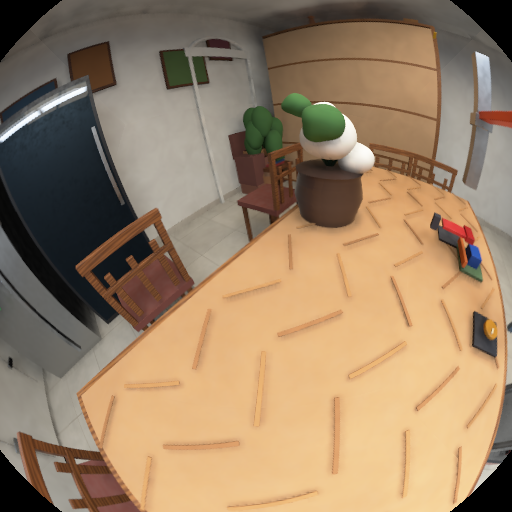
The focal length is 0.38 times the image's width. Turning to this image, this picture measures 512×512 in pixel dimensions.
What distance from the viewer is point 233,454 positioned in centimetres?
24.1

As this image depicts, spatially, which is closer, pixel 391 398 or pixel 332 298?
pixel 391 398

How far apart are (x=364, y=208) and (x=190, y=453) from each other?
42.86 inches

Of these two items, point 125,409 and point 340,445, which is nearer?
point 340,445

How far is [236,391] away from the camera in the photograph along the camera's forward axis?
0.353 meters

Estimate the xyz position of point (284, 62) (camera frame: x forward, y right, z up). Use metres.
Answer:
(1.645, 0.382, 2.593)

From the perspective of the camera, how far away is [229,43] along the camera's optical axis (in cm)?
152.4

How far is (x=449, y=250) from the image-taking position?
52.4 cm

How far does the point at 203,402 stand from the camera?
1.103 feet

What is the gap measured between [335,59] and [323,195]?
2.283 m

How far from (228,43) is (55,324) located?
12.509 ft

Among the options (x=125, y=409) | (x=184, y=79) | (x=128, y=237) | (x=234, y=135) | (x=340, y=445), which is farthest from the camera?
(x=234, y=135)

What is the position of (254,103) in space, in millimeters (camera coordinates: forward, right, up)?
(2392, -24, 2404)

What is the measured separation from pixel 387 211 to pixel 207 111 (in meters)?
2.423

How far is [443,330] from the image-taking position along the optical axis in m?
0.330

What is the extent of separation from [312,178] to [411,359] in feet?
2.095

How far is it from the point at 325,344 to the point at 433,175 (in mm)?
1790

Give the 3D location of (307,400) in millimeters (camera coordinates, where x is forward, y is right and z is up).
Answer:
(317, 108, -302)

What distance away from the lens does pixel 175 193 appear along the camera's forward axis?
2194mm

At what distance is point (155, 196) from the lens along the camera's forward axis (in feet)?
6.570

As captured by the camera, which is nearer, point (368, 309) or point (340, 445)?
point (340, 445)

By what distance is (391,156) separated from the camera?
1691 millimetres

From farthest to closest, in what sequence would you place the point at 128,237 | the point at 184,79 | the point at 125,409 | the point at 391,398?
1. the point at 184,79
2. the point at 128,237
3. the point at 125,409
4. the point at 391,398
